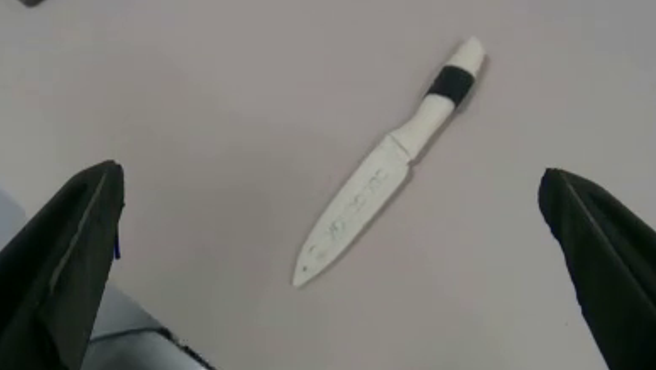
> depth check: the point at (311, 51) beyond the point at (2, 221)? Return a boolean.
False
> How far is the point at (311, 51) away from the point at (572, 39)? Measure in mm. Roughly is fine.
169
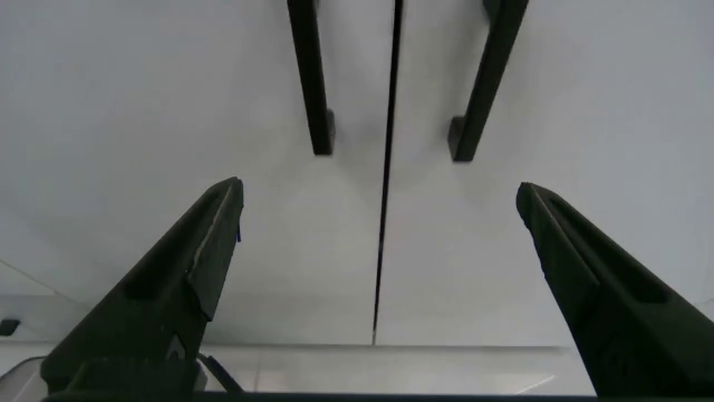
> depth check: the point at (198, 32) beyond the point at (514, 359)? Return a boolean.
False
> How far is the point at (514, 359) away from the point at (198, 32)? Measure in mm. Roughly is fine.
681
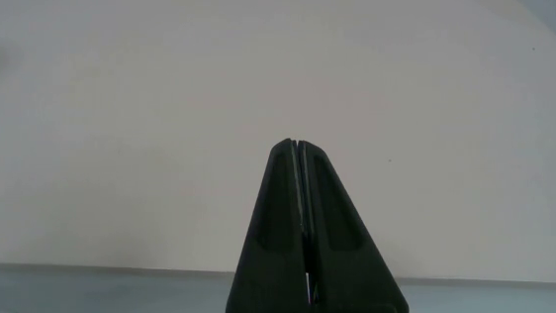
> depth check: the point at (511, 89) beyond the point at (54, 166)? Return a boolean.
True
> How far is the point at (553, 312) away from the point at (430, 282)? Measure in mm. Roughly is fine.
102
